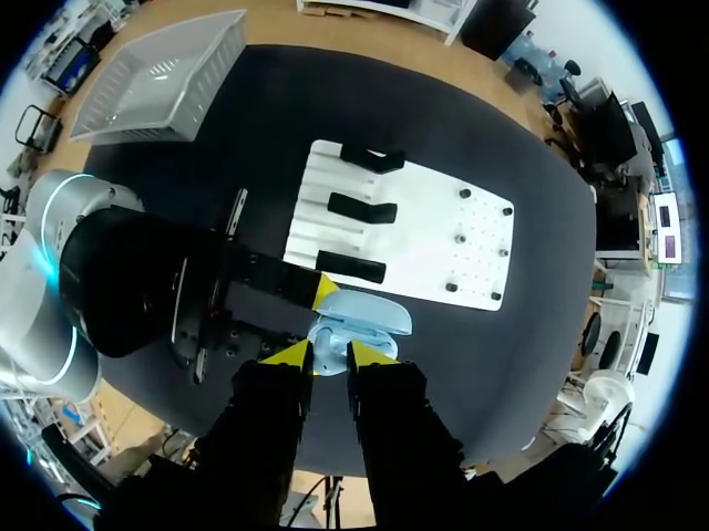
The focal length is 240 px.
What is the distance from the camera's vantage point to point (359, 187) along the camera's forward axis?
25.6cm

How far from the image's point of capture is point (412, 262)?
0.857 feet

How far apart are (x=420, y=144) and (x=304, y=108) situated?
0.158 m

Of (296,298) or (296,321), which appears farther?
(296,321)

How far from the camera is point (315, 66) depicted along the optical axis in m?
0.259

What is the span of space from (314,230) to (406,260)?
10.9 centimetres

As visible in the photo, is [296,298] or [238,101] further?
[238,101]

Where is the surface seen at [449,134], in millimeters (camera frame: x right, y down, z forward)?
(154, -174, 270)

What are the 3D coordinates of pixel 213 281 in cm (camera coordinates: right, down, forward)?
(-7.0, 1.3, 11.7)

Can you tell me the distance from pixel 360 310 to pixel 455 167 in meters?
0.261

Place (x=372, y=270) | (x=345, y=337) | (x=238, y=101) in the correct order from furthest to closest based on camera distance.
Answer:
(x=238, y=101) > (x=372, y=270) > (x=345, y=337)

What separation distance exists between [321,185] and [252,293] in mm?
146

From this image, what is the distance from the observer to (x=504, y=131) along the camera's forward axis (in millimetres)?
278

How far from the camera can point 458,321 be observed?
27.2cm

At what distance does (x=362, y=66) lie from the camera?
0.264 meters

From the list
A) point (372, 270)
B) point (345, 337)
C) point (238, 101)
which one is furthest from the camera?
point (238, 101)

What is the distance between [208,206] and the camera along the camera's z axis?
25.0 centimetres

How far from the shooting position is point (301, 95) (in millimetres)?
257

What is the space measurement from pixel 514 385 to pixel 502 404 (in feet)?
0.133

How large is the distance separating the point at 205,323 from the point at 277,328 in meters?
0.145

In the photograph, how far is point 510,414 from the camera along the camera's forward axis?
11.22 inches

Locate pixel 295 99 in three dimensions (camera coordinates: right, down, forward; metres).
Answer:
(-0.059, -0.213, 0.257)
